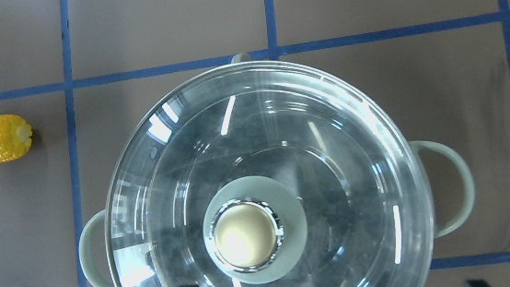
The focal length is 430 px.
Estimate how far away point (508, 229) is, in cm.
42.4
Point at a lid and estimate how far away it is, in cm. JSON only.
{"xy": [267, 186], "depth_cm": 29.0}
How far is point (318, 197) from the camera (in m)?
0.349
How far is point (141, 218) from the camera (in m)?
0.345
